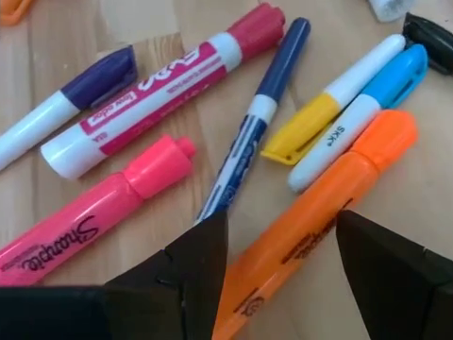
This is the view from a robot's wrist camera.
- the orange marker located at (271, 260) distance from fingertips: 0.013 meters
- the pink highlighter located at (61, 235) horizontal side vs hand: Left
